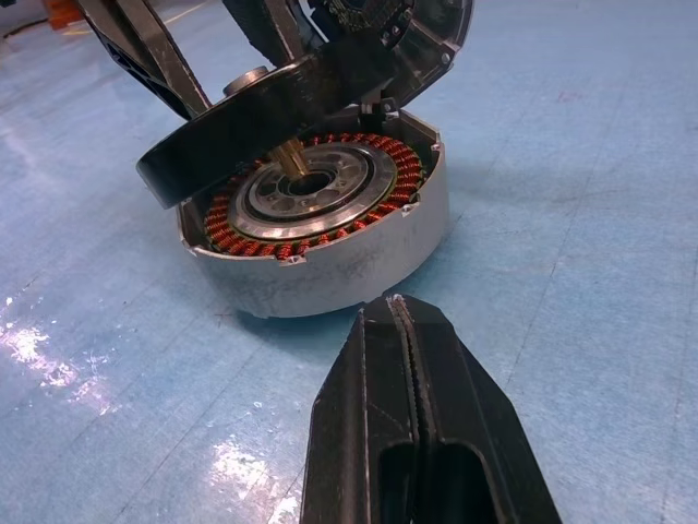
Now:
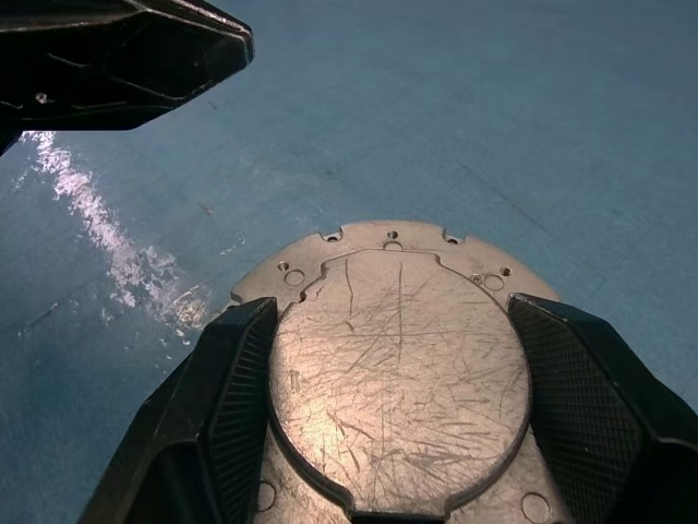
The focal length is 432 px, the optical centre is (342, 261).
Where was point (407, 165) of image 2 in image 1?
hidden
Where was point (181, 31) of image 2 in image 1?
moved
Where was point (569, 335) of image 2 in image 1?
on the gripper
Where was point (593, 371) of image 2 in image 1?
on the gripper
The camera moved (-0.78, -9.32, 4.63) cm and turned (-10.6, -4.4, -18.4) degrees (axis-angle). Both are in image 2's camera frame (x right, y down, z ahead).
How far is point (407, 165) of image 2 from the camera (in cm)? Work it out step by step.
Same point in image 1: hidden, so can't triangulate
Depth by eye: about 21.1 cm
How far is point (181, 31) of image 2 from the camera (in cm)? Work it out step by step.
Same point in image 1: it moved, so can't triangulate
Depth by eye: about 7.6 cm
